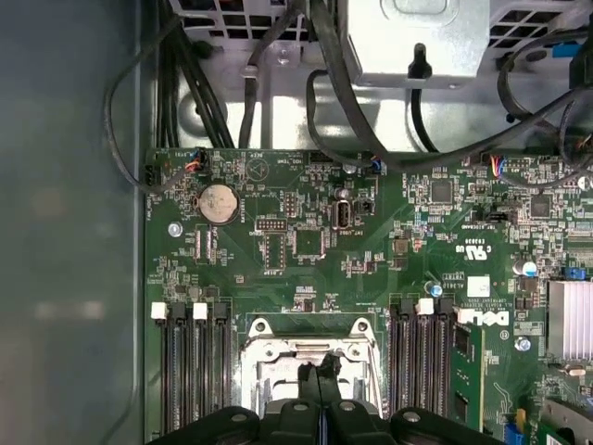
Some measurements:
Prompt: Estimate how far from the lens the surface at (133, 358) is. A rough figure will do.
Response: 19 cm

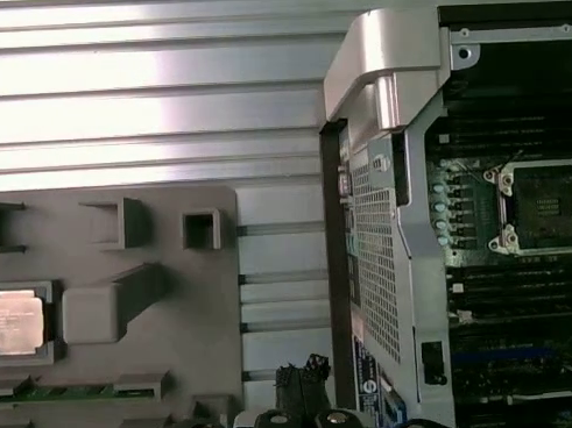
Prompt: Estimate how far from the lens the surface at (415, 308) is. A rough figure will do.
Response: 22 cm

